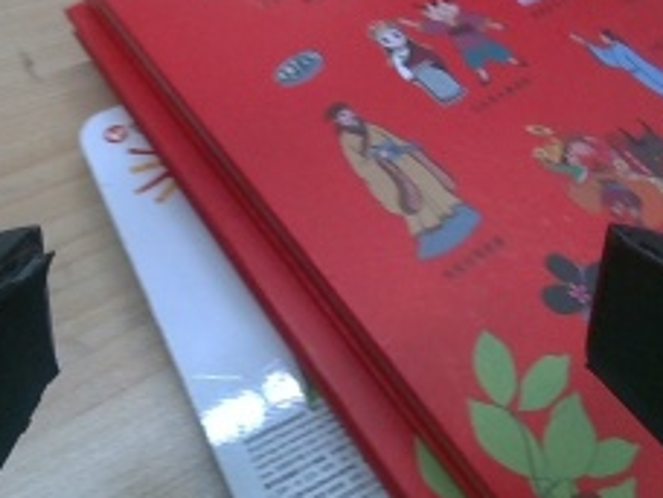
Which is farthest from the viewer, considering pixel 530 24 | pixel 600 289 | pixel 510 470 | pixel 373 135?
pixel 530 24

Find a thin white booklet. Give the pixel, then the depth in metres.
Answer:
[216, 350], 0.146 metres

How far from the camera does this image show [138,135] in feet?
0.572

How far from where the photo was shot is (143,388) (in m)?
0.150

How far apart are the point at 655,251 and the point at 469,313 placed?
5.6cm

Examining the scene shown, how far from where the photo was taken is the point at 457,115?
0.163 m

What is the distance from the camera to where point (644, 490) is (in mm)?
121

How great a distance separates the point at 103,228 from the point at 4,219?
0.093 ft

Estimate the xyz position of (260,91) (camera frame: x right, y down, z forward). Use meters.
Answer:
(-0.019, -0.041, 0.161)

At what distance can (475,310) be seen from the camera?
0.450 feet

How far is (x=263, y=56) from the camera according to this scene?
0.547 feet

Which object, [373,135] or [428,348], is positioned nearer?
[428,348]

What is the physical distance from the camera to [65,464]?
0.138 metres

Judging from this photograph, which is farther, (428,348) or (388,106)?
(388,106)

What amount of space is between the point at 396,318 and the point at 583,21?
0.110 meters

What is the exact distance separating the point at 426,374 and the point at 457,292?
2.0cm

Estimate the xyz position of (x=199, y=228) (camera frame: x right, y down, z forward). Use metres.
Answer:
(-0.035, -0.005, 0.162)

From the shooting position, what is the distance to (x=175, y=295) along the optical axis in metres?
0.152
